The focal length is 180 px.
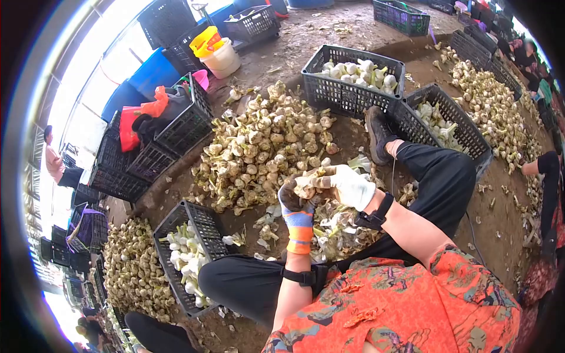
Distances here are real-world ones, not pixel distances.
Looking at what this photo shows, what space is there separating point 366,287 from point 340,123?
73.6 centimetres

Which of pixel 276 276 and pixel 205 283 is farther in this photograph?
pixel 276 276

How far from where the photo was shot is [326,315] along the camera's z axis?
0.741 ft

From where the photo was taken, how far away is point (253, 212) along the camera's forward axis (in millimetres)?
794

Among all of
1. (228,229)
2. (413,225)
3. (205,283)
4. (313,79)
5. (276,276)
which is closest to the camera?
(413,225)

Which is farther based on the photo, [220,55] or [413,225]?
[220,55]

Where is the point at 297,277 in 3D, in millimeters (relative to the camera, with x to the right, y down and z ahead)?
(-5, 203, 359)

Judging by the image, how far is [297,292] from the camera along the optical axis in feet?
1.135

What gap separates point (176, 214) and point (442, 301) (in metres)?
0.851

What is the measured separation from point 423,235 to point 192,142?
44.51 inches

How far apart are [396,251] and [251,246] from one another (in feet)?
1.917

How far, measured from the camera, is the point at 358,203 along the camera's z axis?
0.354 m

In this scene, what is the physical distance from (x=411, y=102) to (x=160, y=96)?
1.206m

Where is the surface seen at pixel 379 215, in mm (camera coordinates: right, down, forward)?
(163, 65, 341)

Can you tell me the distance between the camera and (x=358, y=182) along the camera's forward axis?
0.348 meters

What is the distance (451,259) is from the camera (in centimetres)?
18.1

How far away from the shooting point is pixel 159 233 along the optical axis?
632mm

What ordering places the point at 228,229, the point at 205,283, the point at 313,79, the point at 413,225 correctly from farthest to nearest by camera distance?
1. the point at 228,229
2. the point at 313,79
3. the point at 205,283
4. the point at 413,225

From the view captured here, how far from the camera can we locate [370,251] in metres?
0.409

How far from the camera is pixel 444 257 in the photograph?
0.202 metres

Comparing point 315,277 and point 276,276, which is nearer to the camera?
point 315,277

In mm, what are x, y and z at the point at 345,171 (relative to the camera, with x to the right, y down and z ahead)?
(97, -26, 378)

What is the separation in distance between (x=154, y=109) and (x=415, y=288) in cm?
112.7
